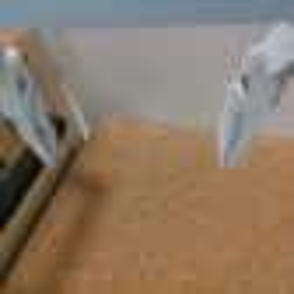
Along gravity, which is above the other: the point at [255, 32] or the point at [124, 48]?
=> The point at [255, 32].
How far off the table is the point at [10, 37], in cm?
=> 22.7 centimeters.
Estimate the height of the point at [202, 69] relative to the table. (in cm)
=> 12.2 centimeters.
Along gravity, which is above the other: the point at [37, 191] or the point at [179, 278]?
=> The point at [37, 191].
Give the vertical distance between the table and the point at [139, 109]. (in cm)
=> 2.6 centimeters.
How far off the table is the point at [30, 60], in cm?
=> 19.4 centimeters.
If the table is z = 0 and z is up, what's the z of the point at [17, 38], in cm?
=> 22.6 centimeters.
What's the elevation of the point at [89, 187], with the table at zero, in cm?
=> 0.0 centimeters.
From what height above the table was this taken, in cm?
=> 47.8 centimeters.
